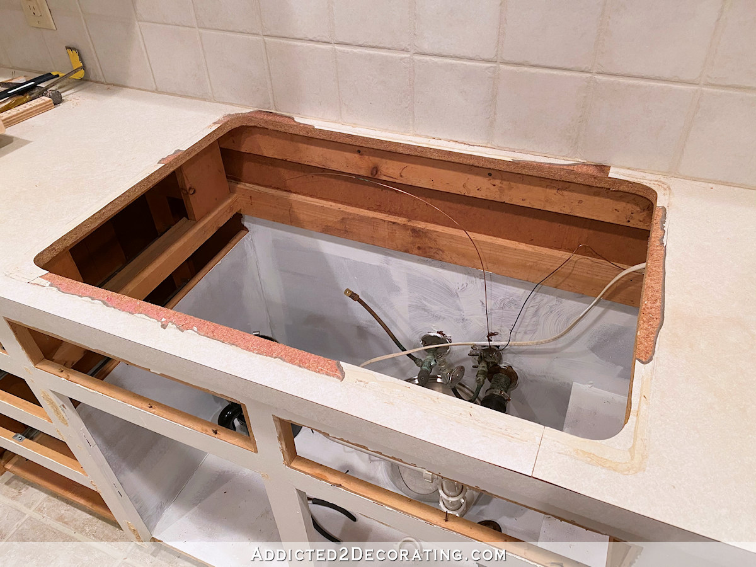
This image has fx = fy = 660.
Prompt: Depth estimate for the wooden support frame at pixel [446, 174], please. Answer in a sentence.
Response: The wooden support frame at pixel [446, 174] has a depth from the camera of 1.11 metres.

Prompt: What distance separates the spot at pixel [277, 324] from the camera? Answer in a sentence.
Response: From the viewpoint of this photo, the spot at pixel [277, 324] is 1.51 metres away.

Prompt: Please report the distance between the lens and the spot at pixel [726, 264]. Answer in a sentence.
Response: The z-distance from the camera to the spot at pixel [726, 264] is 0.87 metres.

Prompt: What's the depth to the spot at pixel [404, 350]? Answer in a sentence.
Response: Along the camera's viewing axis, the spot at pixel [404, 350] is 1.37 metres out.

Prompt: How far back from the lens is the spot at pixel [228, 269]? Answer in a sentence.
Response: The distance from the camera to the spot at pixel [228, 269] is 1.33 metres.

